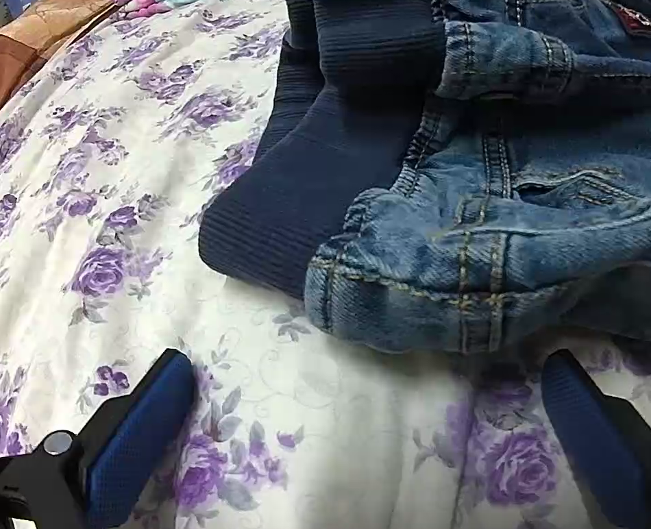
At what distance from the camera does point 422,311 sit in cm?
8.3

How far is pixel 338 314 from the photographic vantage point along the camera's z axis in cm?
9.1

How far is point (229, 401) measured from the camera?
100mm

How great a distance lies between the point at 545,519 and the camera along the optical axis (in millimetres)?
75

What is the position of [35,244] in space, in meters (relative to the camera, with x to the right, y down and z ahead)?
(-0.139, -0.007, 0.166)

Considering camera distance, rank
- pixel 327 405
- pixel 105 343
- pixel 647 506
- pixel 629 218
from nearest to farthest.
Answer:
pixel 647 506 → pixel 629 218 → pixel 327 405 → pixel 105 343

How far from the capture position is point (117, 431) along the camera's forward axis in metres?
0.076

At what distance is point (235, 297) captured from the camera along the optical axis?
4.70 inches

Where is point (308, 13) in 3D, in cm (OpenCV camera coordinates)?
(-0.8, -8.8, 13.0)

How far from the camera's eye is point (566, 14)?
0.116 meters

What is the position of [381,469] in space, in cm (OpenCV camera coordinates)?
(1.2, 4.6, 8.6)

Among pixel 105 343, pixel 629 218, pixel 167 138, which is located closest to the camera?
pixel 629 218

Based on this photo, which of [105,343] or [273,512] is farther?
[105,343]

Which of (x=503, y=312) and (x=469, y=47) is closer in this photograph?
(x=503, y=312)

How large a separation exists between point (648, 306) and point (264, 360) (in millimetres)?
99

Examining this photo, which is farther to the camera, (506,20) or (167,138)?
(167,138)

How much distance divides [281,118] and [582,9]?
13.1 cm

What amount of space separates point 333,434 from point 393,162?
0.291 ft

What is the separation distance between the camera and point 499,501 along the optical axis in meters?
0.081

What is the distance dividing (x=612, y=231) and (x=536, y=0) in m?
0.097

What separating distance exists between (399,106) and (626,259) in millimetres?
98

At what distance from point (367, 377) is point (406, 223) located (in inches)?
1.52

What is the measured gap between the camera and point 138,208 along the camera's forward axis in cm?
15.9
